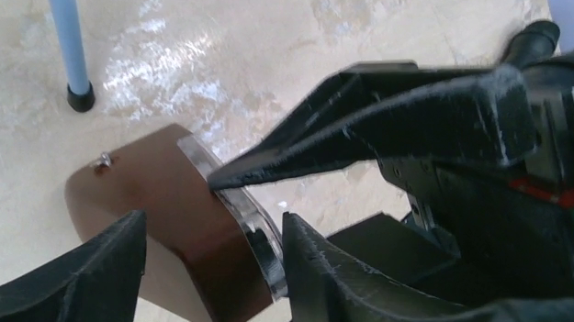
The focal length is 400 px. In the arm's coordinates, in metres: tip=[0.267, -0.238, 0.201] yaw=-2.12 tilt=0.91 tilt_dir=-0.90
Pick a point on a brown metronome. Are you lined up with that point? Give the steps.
Brown metronome: at (212, 280)
Where the gripper would land, going straight down: (202, 213)
Error right in the image ≈ -0.002 m
Error up in the image ≈ -0.021 m
Image right, in the arm's axes = (cos(yaw), sin(yaw)) = (cos(-2.12), sin(-2.12)) = (-0.522, -0.853)
Image up, in the arm's axes = (-sin(yaw), cos(yaw)) = (0.853, -0.522)
Move = error right × image right + error up × image up = -0.002 × (-0.522, -0.853) + (-0.021) × (0.853, -0.522) = (-0.017, 0.013) m
Goal = tip + move = (0.267, -0.238) + (-0.017, 0.013) = (0.250, -0.225) m
Distance to move = √((-0.017)² + 0.013²) = 0.021 m
Lined up (within 0.02 m)? 0.021 ≥ 0.02, so no
